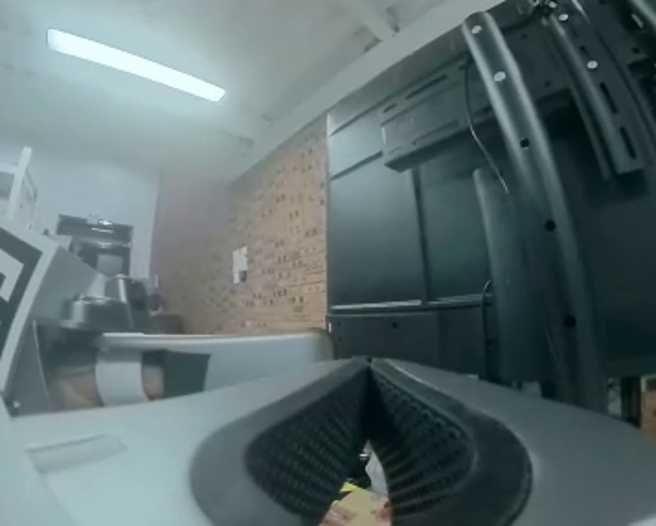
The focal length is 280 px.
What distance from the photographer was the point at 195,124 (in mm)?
2316

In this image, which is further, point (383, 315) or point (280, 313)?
point (280, 313)

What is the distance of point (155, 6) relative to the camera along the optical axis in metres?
1.219

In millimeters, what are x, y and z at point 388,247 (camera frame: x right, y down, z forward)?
(114, -29, 515)

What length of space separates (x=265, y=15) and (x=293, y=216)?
1330mm

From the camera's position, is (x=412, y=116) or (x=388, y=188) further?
(x=388, y=188)

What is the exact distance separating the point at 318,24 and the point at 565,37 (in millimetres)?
1804

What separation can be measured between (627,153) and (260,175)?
2326 mm

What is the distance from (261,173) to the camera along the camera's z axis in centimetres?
220.9

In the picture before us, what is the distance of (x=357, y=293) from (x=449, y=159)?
323mm

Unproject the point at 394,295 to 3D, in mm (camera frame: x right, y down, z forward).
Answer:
(119, 60, 498)

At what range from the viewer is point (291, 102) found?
6.888 ft

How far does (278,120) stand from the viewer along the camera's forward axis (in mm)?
2147

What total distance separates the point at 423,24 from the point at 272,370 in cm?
184.6

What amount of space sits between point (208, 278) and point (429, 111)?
9.172ft

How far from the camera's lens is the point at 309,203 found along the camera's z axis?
1.727 metres

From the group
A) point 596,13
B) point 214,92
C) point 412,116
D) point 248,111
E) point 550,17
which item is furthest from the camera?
point 248,111

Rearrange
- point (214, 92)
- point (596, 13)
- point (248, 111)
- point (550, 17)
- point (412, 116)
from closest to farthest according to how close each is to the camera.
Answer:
point (596, 13), point (550, 17), point (412, 116), point (214, 92), point (248, 111)

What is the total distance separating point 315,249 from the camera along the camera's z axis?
1652mm

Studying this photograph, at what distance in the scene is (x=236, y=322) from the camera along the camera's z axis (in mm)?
2294

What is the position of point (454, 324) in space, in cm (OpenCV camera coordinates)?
(19.0, 9.8, 39.3)

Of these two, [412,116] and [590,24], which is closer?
[590,24]

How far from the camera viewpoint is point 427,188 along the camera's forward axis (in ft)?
1.451
